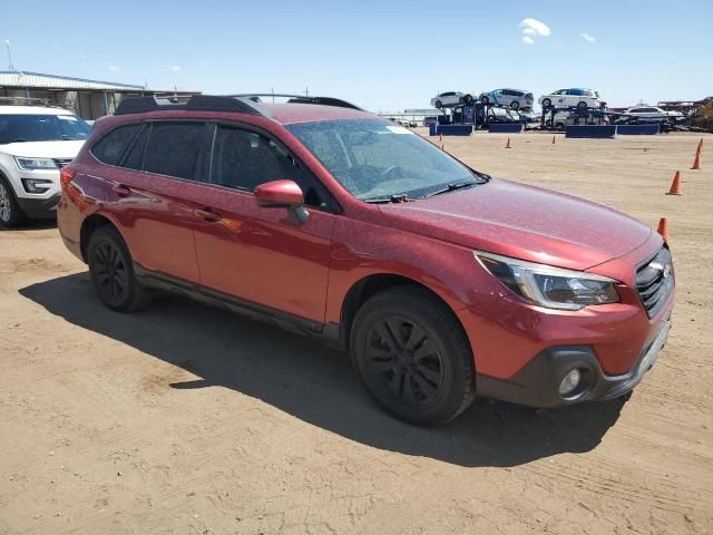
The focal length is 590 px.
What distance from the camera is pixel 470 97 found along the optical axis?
45.4m

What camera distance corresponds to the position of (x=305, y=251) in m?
3.58

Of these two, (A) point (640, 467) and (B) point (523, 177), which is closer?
(A) point (640, 467)

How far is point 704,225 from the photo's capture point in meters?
8.64

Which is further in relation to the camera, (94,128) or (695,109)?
(695,109)

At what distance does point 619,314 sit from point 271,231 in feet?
6.78

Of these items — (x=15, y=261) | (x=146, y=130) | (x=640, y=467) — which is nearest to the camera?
(x=640, y=467)

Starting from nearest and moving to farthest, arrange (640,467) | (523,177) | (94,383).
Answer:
1. (640,467)
2. (94,383)
3. (523,177)

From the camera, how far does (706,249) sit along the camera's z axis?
23.8 feet

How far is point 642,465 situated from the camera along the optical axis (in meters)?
2.99

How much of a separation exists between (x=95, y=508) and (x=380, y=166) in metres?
2.57

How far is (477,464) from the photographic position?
3.02 metres

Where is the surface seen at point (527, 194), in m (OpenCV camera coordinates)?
(1.17, -0.50, 4.05)

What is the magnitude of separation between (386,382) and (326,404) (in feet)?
1.48

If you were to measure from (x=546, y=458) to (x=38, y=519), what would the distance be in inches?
96.7

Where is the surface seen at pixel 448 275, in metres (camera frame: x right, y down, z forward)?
(0.47, 0.04, 3.00)

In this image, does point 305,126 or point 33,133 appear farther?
point 33,133

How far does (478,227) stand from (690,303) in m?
3.22

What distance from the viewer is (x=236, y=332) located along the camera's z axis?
4.78 m

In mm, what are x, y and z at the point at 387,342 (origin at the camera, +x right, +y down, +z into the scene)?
(173, 426, 3340)

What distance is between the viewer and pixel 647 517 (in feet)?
8.58

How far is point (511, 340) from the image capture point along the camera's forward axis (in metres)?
2.86

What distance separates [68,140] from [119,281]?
18.0 feet
